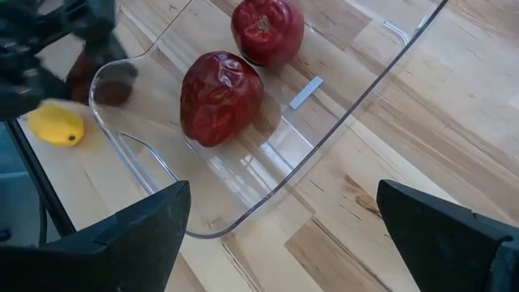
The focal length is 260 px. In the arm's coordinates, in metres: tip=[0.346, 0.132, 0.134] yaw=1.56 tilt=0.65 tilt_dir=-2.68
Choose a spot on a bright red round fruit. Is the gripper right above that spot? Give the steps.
Bright red round fruit: pixel (268, 21)
Where the gripper would land: (327, 198)
Offset right in the picture ~ -0.035 m
Offset up in the picture ~ 0.145 m
Picture right, in the arm's axes = (cos(yaw), sin(yaw)) = (cos(1.56), sin(1.56)) = (0.011, 1.000)
Picture up, in the arm's axes = (-sin(yaw), cos(yaw)) = (-1.000, 0.011)
Move = offset right * picture right + offset up * picture up = -0.035 * (0.011, 1.000) + 0.145 * (-1.000, 0.011) = (-0.145, -0.033) m
Goal = tip + move = (0.346, 0.132) + (-0.145, -0.033) = (0.201, 0.099) m
Distance to move = sqrt((-0.145)**2 + (-0.033)**2) = 0.149 m
Lined up (within 0.02 m)? 0.149 >= 0.02, so no
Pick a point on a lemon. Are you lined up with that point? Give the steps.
Lemon: pixel (57, 125)
Where the gripper would land: (327, 198)
Offset right in the picture ~ -0.308 m
Offset up in the picture ~ 0.087 m
Picture right, in the arm's axes = (cos(yaw), sin(yaw)) = (cos(1.56), sin(1.56)) = (0.011, 1.000)
Picture up, in the arm's axes = (-sin(yaw), cos(yaw)) = (-1.000, 0.011)
Move = offset right * picture right + offset up * picture up = -0.308 * (0.011, 1.000) + 0.087 * (-1.000, 0.011) = (-0.090, -0.307) m
Goal = tip + move = (0.346, 0.132) + (-0.090, -0.307) = (0.256, -0.175) m
Distance to move = sqrt((-0.090)**2 + (-0.307)**2) = 0.320 m
Lined up (within 0.02 m)? 0.320 >= 0.02, so no
